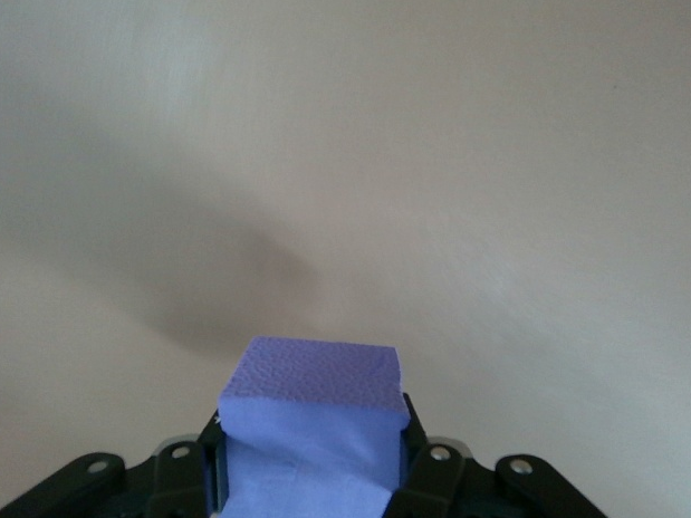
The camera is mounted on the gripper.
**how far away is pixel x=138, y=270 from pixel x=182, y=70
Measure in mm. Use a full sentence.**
Measured point to point, pixel x=182, y=70 and pixel x=138, y=270 are 112mm apart.

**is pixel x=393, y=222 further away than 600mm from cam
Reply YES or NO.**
NO

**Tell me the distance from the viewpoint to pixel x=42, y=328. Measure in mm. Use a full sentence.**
From the viewpoint of this photo, pixel x=42, y=328 is 247mm away.

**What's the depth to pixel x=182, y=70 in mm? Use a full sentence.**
From where the picture was taken, pixel x=182, y=70 is about 227mm away.

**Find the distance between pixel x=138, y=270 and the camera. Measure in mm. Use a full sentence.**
The z-distance from the camera to pixel x=138, y=270 is 245mm.

